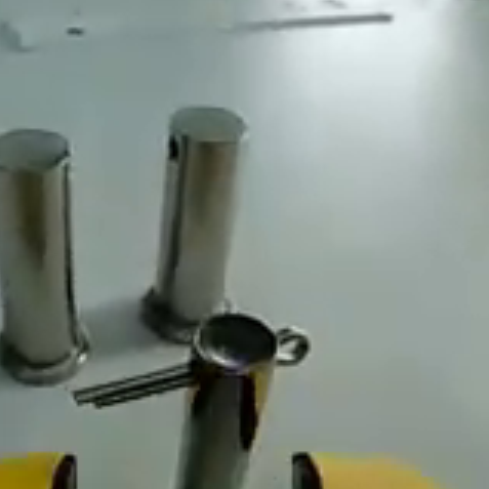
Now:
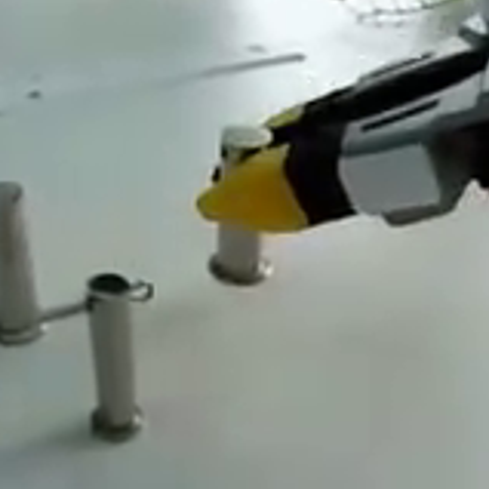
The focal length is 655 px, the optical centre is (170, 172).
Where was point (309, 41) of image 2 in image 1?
[387, 3]
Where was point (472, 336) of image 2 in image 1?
out of view
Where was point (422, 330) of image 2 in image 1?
out of view
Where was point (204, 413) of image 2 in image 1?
out of view
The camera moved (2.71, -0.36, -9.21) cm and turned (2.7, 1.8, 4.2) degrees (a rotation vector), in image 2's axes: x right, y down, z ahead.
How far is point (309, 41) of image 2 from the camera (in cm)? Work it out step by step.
Same point in image 1: (387, 3)
Lens distortion: too large to triangulate
Estimated depth ≈ 64.4 cm
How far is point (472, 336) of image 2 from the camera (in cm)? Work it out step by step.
Same point in image 1: out of view, so can't triangulate
Estimated depth ≈ 25.9 cm
